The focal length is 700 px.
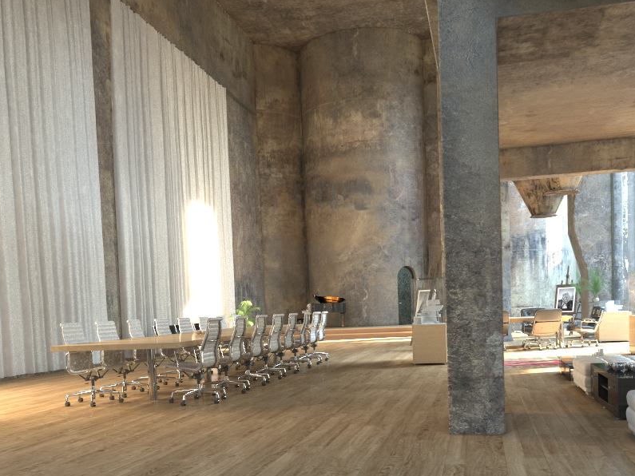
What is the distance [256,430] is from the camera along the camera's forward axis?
20.0 feet

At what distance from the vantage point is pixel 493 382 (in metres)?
5.54

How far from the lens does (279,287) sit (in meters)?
28.5

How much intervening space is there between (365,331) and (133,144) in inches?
425

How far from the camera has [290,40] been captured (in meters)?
29.0

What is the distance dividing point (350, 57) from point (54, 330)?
17.8m

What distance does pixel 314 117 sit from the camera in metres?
28.8

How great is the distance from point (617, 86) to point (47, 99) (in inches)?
415

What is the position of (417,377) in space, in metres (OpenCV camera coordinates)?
(1.48, 2.05, 10.24)

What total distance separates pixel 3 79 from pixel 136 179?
4990 millimetres

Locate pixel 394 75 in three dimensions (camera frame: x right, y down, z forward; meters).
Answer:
(2.95, -6.07, 28.12)

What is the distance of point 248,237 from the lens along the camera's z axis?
26732 millimetres

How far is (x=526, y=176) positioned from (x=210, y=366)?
739cm

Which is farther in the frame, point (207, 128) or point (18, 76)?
point (207, 128)

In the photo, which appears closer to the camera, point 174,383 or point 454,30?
point 454,30

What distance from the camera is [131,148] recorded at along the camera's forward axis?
58.6 ft

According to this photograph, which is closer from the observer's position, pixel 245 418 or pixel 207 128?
pixel 245 418

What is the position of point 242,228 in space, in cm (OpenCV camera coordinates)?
(-275, -31, 2617)

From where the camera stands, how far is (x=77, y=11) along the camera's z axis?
16.1m

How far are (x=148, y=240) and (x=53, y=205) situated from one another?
13.7 ft

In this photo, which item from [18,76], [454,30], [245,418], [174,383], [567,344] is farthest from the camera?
[567,344]

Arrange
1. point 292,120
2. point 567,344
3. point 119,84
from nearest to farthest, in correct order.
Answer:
point 567,344 < point 119,84 < point 292,120

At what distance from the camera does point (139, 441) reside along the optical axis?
19.1ft
